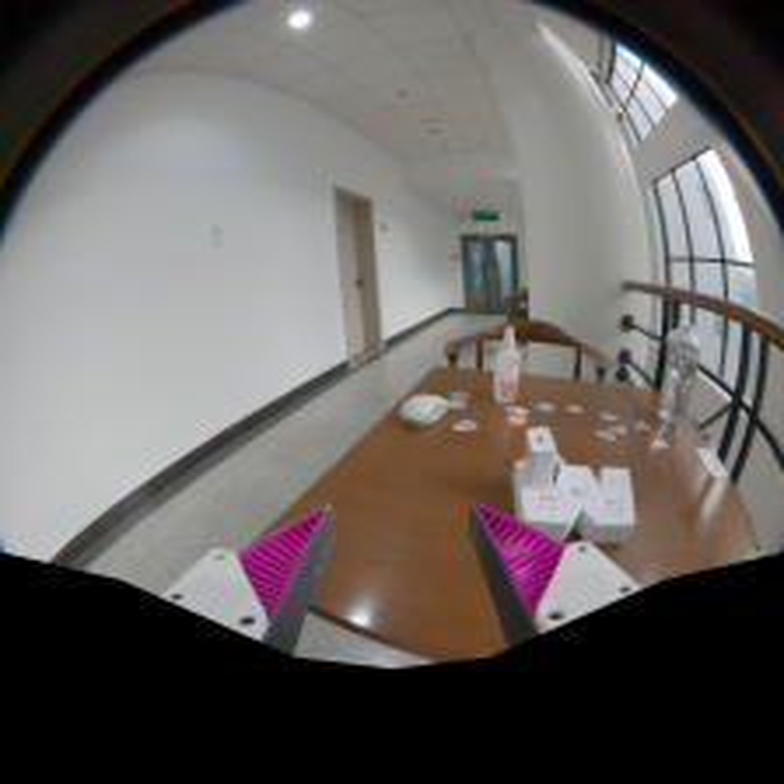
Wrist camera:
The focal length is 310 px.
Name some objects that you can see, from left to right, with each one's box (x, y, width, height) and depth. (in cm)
1. white box: [161, 550, 109, 90]; 6.5 cm
2. white computer mouse: [399, 396, 53, 31]; 52.6 cm
3. wooden chair: [444, 318, 168, 64]; 121.6 cm
4. white bottle: [494, 326, 28, 76]; 56.2 cm
5. white box: [511, 462, 70, 80]; 26.4 cm
6. white box: [522, 427, 34, 63]; 28.9 cm
7. white box: [536, 542, 104, 92]; 6.4 cm
8. white box: [578, 469, 59, 73]; 23.7 cm

